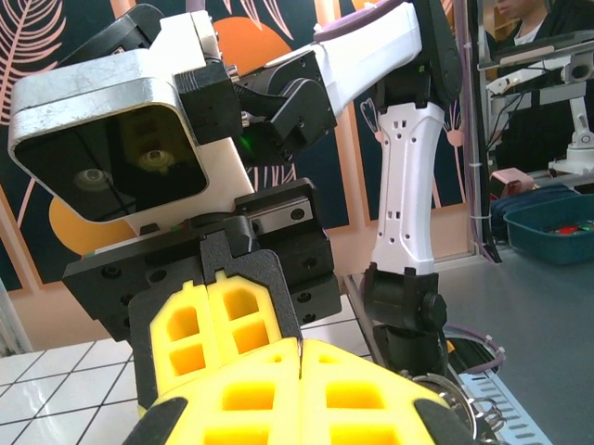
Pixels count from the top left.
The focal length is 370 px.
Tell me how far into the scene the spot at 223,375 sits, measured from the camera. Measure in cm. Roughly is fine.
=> It's 7 cm away.
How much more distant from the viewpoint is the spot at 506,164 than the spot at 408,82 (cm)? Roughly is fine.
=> Just about 60 cm.
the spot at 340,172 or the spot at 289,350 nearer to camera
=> The spot at 289,350, by the look of it.
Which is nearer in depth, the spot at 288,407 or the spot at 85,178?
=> The spot at 288,407 is closer.
